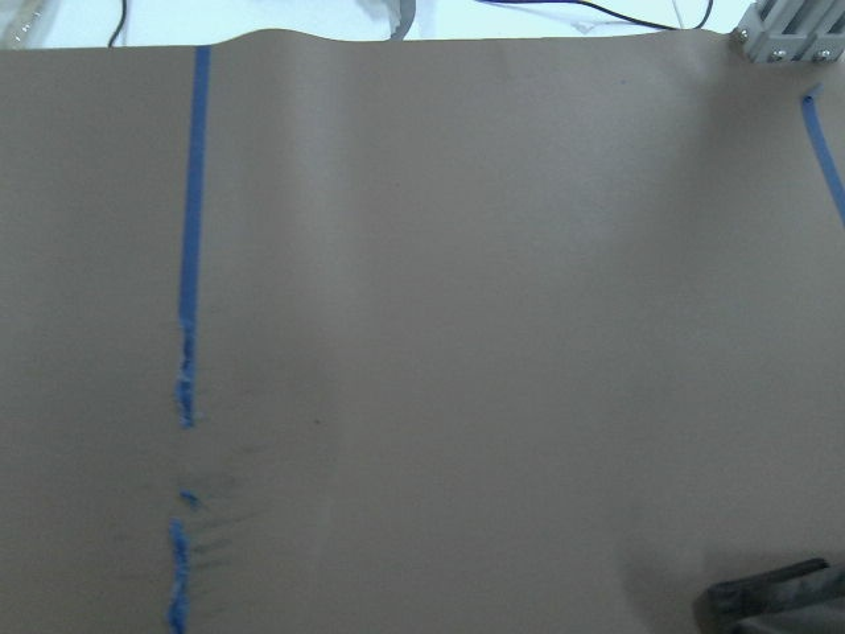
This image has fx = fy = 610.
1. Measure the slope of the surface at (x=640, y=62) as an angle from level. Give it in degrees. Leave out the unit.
0
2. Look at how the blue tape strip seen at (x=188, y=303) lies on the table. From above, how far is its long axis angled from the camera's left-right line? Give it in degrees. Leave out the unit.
85
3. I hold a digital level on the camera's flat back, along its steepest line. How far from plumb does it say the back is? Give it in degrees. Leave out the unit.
67
